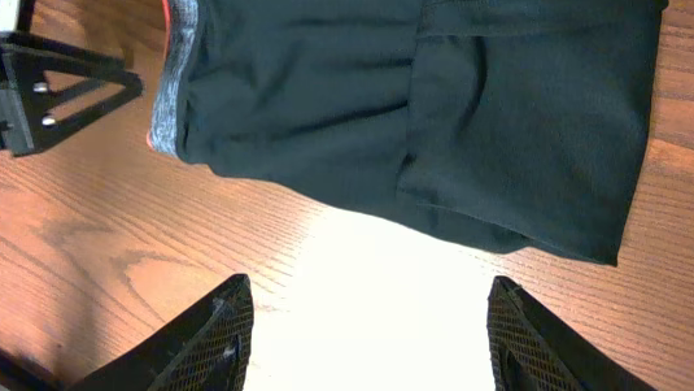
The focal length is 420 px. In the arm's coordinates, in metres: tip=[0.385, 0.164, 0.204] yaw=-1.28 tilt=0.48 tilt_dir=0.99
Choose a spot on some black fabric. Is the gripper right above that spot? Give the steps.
Black fabric: at (310, 85)
Where the gripper would land: (462, 194)
Gap right in the image ≈ -0.115 m
Gap up in the image ≈ 0.072 m
Image right, in the arm's axes = (cos(yaw), sin(yaw)) = (cos(-1.28), sin(-1.28)) = (0.287, -0.958)
Image up, in the arm's axes = (-sin(yaw), cos(yaw)) = (0.958, 0.287)
Move = gap right × image right + gap up × image up = -0.115 × (0.287, -0.958) + 0.072 × (0.958, 0.287) = (0.036, 0.131) m
New position = tip + move = (0.385, 0.164) + (0.036, 0.131) = (0.421, 0.295) m
Length of the move = √(0.036² + 0.131²) = 0.136 m
Lined up (within 0.02 m)? 0.136 ≥ 0.02, so no
